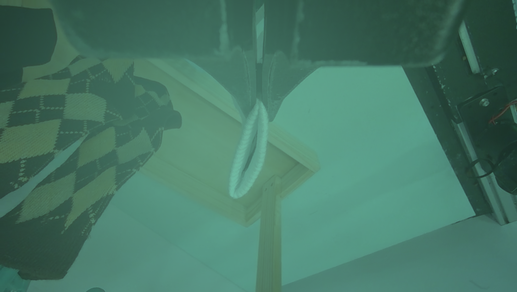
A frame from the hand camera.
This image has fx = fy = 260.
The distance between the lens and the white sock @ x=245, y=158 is 14 cm.
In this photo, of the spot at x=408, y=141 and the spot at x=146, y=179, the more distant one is the spot at x=146, y=179.
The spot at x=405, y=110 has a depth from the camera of 49 cm.
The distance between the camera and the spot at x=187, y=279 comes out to 73 cm.
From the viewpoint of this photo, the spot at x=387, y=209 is 64 cm away.
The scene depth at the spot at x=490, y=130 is 48 cm.
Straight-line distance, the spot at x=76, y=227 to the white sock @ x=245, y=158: 11 cm.
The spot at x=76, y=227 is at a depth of 15 cm.
